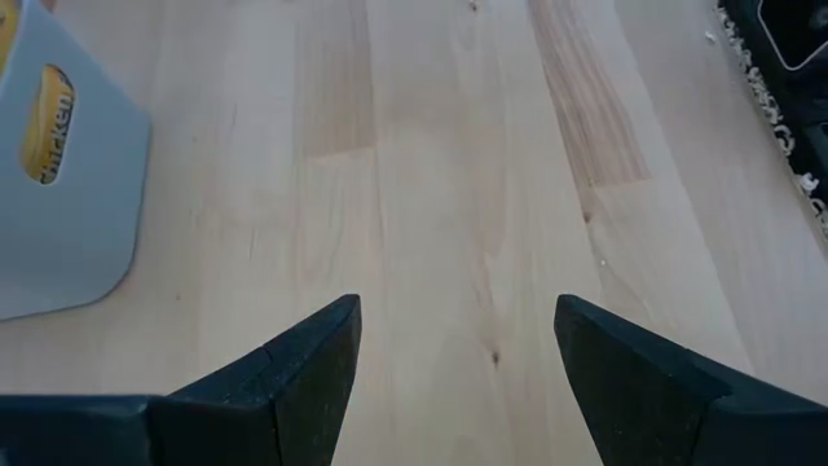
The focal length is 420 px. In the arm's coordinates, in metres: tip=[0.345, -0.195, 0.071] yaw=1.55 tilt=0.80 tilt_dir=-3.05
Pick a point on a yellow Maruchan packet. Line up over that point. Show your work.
Yellow Maruchan packet: at (49, 114)
Spot straight below the gripper: (462, 359)
Error right in the image: about -0.171 m
Error up in the image: about 0.095 m
Image right, in the arm's axes = (cos(yaw), sin(yaw)) = (cos(1.55), sin(1.55)) = (0.021, 1.000)
Image up, in the arm's axes = (-sin(yaw), cos(yaw)) = (-1.000, 0.021)
Move = error right * image right + error up * image up = -0.171 * (0.021, 1.000) + 0.095 * (-1.000, 0.021) = (-0.099, -0.169) m
Target = tip + move = (0.345, -0.195) + (-0.099, -0.169) = (0.246, -0.364) m
Length of the move = sqrt((-0.099)^2 + (-0.169)^2) = 0.196 m
Lined up already (within 0.02 m)? 0.196 >= 0.02, so no
